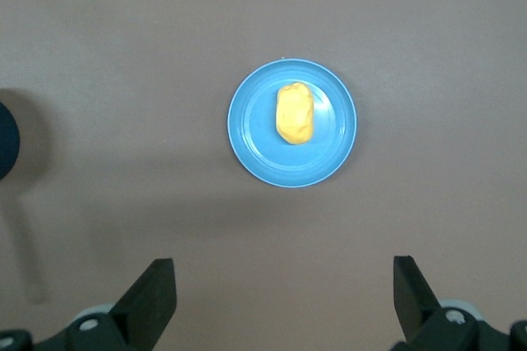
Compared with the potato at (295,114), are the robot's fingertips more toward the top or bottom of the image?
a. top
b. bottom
b
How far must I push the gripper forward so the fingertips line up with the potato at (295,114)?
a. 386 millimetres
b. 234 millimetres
a
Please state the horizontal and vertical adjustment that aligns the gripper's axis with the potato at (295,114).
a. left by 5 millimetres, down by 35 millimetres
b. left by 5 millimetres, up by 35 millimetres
b
